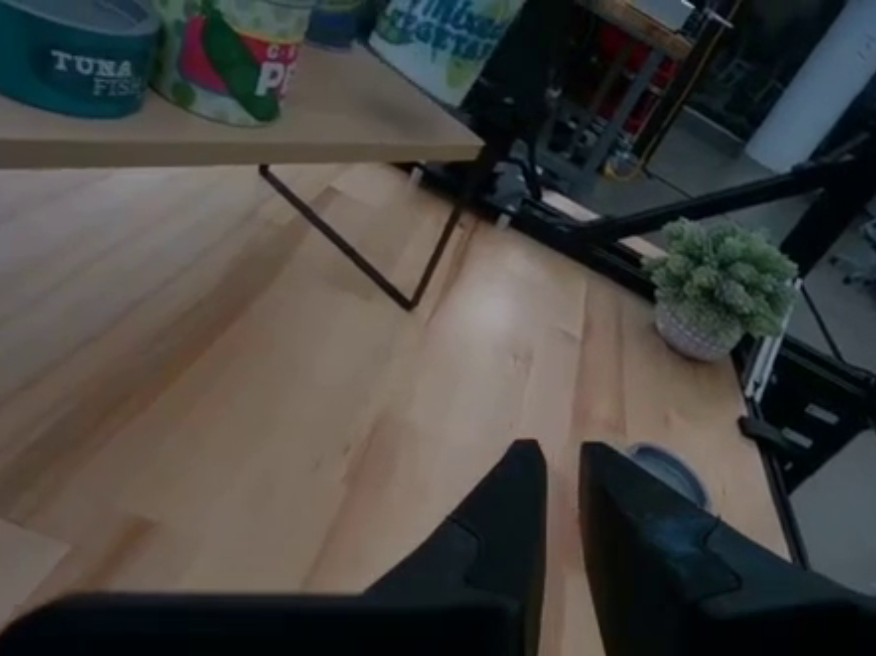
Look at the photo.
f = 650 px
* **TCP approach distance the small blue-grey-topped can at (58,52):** 15.4 cm.
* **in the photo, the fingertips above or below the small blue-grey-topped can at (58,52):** Below.
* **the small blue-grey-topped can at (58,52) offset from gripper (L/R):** 17.2 cm to the left.
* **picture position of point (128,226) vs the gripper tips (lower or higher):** Higher.
